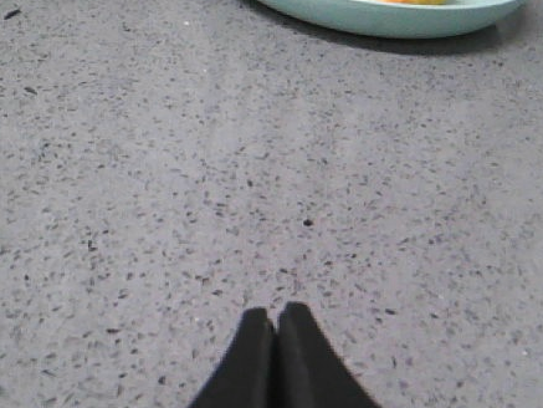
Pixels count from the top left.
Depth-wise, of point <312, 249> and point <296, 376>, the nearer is point <296, 376>.
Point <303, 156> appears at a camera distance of 238mm.
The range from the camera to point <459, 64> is 318mm.
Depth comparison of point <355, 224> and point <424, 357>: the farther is point <355, 224>.
